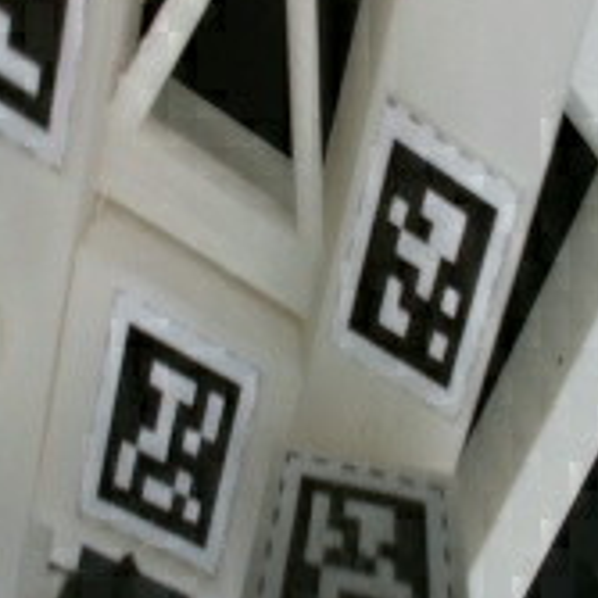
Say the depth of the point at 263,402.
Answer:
~95 mm
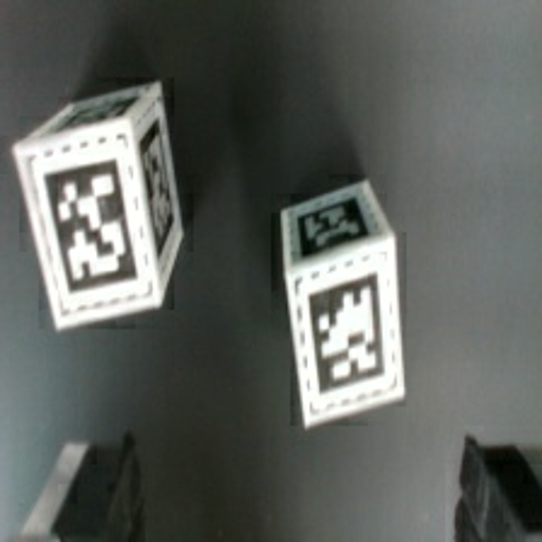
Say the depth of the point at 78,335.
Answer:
~145 mm
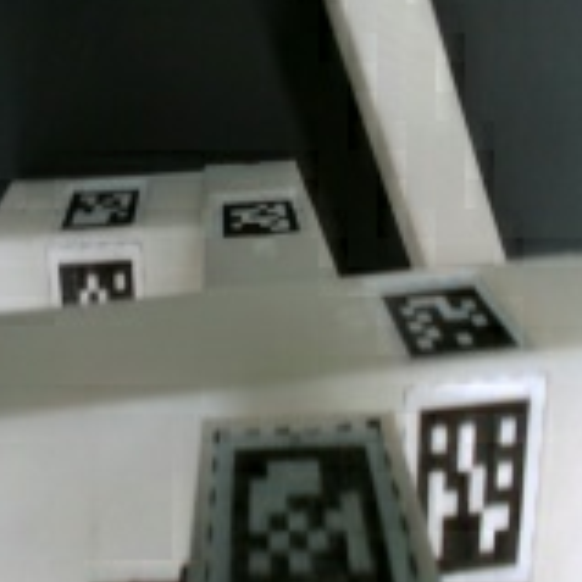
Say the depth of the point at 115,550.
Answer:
~103 mm
